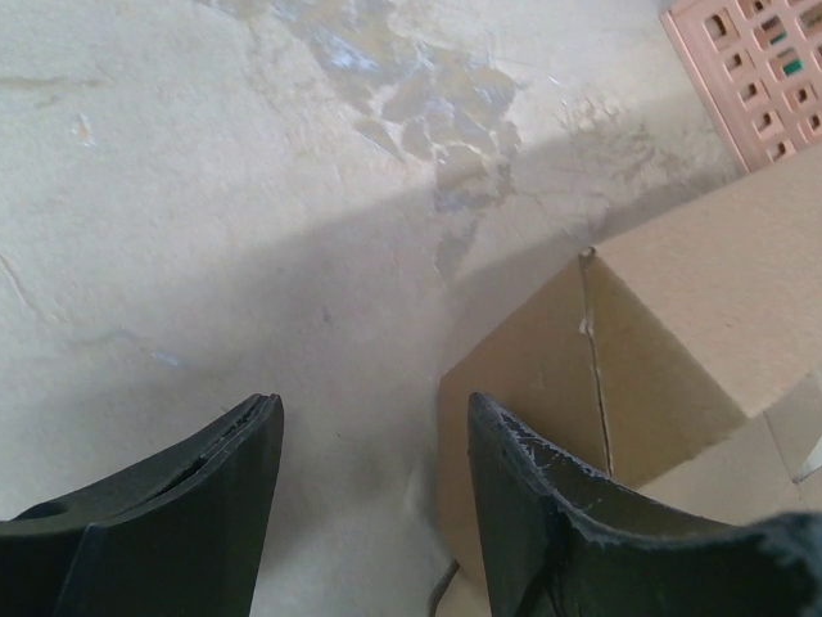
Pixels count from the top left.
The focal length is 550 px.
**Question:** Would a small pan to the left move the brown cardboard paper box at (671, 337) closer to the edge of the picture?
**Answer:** yes

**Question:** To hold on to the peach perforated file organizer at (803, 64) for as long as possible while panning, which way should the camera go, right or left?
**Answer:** right

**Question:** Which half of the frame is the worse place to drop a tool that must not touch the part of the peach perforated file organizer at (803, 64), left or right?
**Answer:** right

